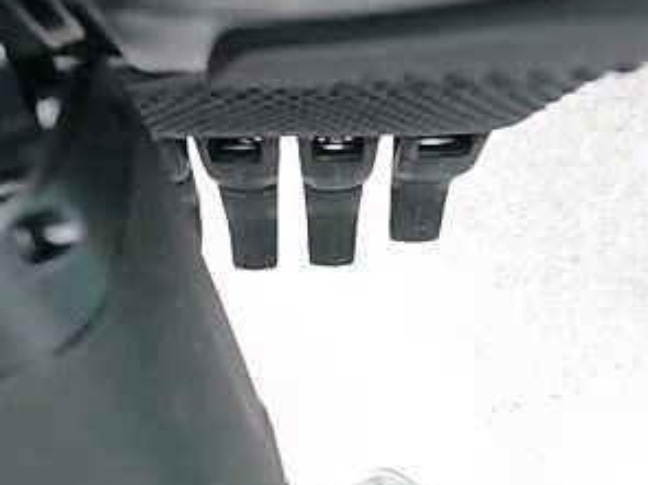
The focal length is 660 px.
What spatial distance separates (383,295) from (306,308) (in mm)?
58

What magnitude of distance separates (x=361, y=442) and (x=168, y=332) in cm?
42.0

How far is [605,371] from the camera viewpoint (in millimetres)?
452

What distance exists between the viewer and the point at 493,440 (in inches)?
17.55

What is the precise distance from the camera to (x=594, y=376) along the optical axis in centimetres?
45.1

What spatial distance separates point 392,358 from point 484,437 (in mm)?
82

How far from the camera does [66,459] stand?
0.059 metres

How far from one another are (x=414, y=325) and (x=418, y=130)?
0.398m

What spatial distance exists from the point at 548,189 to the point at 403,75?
465 millimetres

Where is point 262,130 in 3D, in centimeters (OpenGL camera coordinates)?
(-0.9, 1.5, -9.1)

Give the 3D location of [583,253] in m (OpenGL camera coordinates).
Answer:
(0.178, -0.009, -0.484)

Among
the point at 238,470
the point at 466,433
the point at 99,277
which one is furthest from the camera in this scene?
the point at 466,433

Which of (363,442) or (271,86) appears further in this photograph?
(363,442)

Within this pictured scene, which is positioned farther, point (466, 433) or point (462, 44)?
point (466, 433)

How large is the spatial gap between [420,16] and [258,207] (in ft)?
0.277

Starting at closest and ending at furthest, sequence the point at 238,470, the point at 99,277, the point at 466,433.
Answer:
the point at 99,277
the point at 238,470
the point at 466,433

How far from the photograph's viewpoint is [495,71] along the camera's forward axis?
2.65 inches

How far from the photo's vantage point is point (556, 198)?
19.77 inches

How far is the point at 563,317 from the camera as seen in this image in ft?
1.541

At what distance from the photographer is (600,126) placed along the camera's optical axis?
0.517 m

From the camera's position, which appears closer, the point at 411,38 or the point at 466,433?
the point at 411,38

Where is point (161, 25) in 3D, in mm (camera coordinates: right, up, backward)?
(-13, 17, -55)

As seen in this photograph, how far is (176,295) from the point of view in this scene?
65 mm
